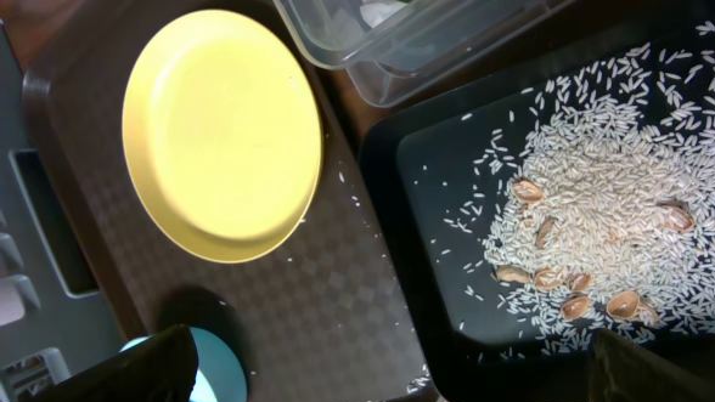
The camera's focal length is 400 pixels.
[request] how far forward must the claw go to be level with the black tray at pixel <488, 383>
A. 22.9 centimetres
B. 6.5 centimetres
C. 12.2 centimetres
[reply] C
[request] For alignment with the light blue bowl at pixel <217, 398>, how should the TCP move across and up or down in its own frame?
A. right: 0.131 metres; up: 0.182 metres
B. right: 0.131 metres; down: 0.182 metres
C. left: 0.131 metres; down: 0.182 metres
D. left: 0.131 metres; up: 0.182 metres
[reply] C
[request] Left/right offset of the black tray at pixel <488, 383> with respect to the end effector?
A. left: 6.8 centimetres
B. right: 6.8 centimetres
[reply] B
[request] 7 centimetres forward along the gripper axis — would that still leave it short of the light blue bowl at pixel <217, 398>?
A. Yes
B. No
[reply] A
